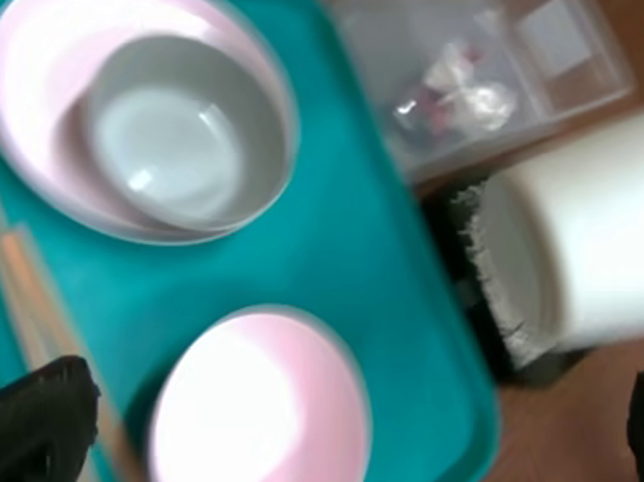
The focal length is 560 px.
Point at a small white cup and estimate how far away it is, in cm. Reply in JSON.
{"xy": [188, 128], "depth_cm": 35.9}
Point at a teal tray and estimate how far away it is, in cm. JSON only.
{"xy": [334, 255], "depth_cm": 40.4}
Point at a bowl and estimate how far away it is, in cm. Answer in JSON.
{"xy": [262, 414], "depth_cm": 31.5}
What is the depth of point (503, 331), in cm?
43.9
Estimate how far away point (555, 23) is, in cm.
65.3
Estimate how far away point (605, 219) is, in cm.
16.7
